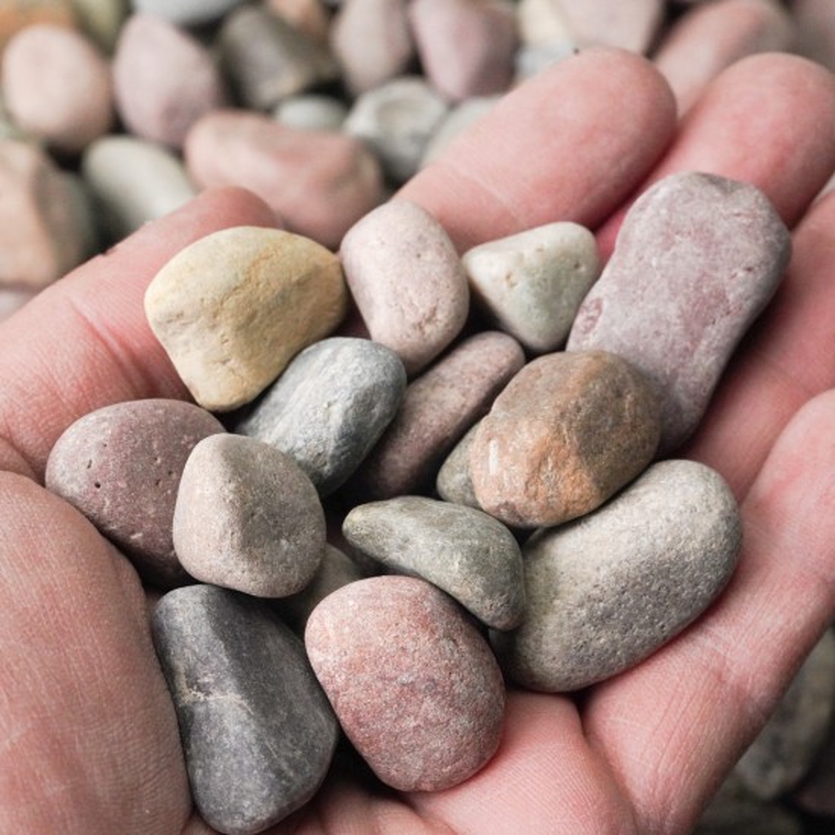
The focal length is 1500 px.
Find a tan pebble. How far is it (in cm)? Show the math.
Pixel: (243, 310)
Edge pixels: (169, 354), (334, 255)
Span in pixels = sqrt((334 - 169)^2 + (354 - 255)^2) = 192 px
Real span ≈ 2.2 cm
Distance from the camera = focal length * real span / span in pixels = 1500 * 2.2 / 192 = 17.2 cm
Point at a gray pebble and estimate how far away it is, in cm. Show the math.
Pixel: (621, 579)
Edge pixels: (509, 676), (727, 488)
Span in pixels = sqrt((727 - 509)^2 + (676 - 488)^2) = 288 px
Real span ≈ 3.1 cm
Distance from the camera = focal length * real span / span in pixels = 1500 * 3.1 / 288 = 16.1 cm
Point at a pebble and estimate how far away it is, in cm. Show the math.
Pixel: (683, 287)
Edge pixels: (659, 454), (726, 178)
Span in pixels = sqrt((726 - 659)^2 + (454 - 178)^2) = 284 px
Real span ≈ 3.3 cm
Distance from the camera = focal length * real span / span in pixels = 1500 * 3.3 / 284 = 17.4 cm
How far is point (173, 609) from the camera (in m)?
0.155
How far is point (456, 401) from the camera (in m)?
0.172
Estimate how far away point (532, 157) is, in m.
0.200
